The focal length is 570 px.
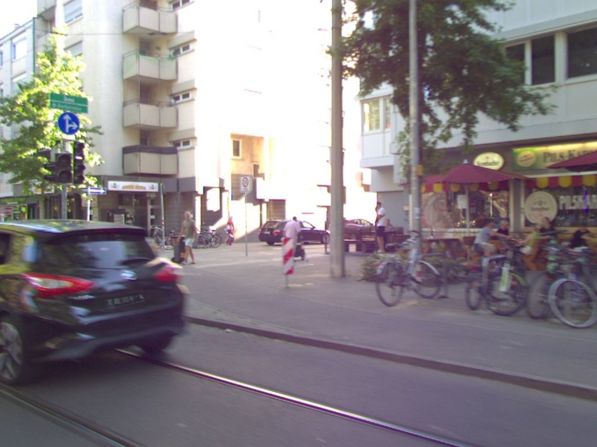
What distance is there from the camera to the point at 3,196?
43.0 meters

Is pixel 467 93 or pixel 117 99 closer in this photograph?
pixel 467 93

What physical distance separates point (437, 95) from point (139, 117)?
73.1 feet

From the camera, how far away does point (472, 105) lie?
45.9 feet

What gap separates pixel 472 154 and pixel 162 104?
22.1 m

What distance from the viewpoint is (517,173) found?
54.3 feet

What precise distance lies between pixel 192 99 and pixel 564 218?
2194 centimetres

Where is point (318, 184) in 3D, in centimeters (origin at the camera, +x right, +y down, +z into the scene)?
(142, -263, 3969)

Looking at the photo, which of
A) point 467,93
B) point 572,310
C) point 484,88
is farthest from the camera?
point 467,93

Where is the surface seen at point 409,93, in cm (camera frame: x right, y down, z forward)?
(261, -296, 1323)

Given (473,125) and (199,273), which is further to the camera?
(473,125)

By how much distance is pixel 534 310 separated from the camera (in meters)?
7.86

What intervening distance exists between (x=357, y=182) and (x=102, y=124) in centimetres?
1881

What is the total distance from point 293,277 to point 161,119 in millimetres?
21645

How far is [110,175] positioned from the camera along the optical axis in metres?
32.8

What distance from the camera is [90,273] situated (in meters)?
4.74

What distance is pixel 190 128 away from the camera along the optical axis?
3228 centimetres

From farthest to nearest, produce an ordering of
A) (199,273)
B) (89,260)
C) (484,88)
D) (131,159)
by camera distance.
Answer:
(131,159) → (484,88) → (199,273) → (89,260)

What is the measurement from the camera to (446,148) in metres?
14.0

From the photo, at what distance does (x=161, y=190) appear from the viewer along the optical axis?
33.0 meters

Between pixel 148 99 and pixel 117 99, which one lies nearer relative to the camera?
pixel 117 99

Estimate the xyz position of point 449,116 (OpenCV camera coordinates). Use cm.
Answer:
(453, -314, 1696)

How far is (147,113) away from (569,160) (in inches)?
980
